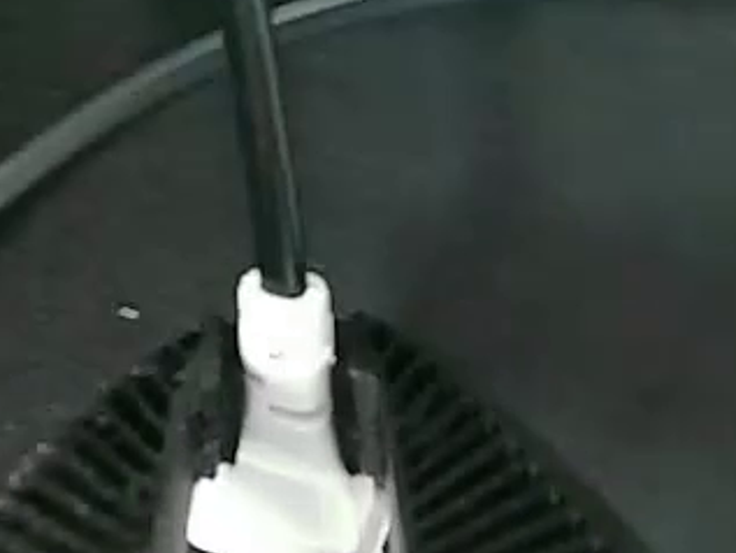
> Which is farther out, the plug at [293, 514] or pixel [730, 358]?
My answer is pixel [730, 358].
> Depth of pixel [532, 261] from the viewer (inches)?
The depth is 5.9 inches.
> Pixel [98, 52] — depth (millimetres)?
135 millimetres.
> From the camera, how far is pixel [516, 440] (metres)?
Around 0.107 metres.
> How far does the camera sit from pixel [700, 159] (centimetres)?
The camera is 14.1 centimetres from pixel [700, 159].
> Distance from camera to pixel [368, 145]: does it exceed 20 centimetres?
no
